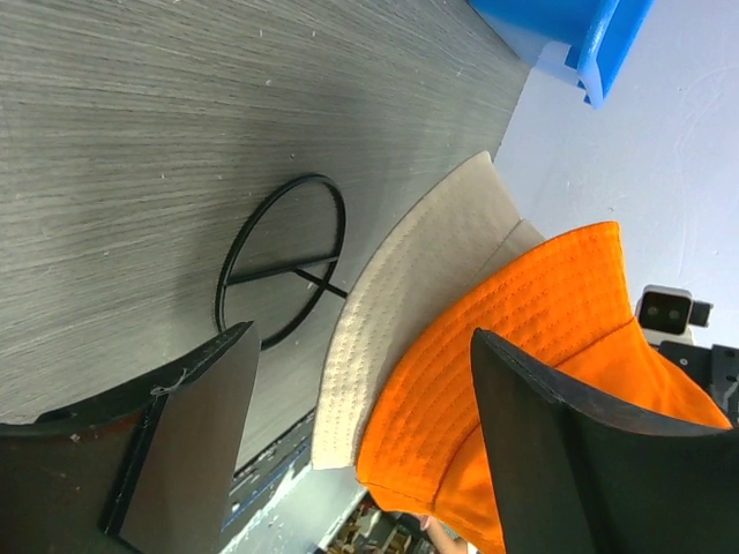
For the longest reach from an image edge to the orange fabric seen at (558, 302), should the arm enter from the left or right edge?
Left.
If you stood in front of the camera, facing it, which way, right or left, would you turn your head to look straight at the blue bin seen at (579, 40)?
Left.
